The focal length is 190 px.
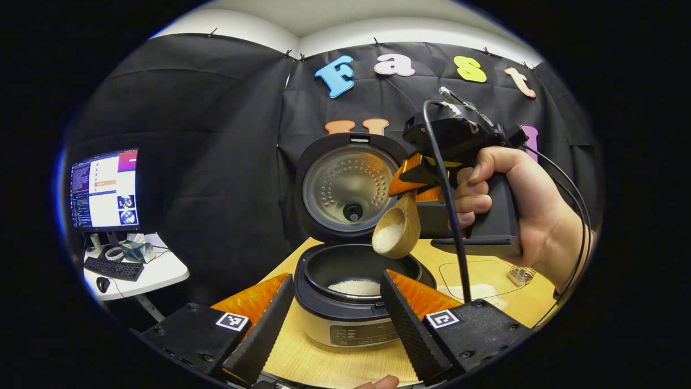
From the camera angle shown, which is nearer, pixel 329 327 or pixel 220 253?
pixel 329 327

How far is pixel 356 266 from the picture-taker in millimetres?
342

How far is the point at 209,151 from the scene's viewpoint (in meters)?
0.614

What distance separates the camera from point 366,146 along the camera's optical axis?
285 mm

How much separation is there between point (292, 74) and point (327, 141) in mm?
1030

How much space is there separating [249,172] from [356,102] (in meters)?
0.653

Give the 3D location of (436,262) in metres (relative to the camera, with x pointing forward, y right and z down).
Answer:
(0.511, 0.309, 0.256)

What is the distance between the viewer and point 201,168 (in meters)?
0.592

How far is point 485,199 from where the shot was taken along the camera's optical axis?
126 mm

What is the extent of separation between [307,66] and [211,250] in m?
1.290

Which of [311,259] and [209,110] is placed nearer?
[311,259]

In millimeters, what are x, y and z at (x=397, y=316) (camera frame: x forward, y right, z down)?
(86, 34, 87)

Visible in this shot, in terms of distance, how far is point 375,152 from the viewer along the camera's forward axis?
29.3 cm

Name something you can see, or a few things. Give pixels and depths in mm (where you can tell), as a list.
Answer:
- wooden spoon (396,229)
- open rice cooker (354,289): 314 mm

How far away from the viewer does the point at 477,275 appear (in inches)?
14.70

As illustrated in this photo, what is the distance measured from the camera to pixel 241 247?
730 mm

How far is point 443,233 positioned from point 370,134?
0.711 m

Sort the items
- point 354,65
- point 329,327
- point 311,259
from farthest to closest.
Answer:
point 354,65
point 311,259
point 329,327
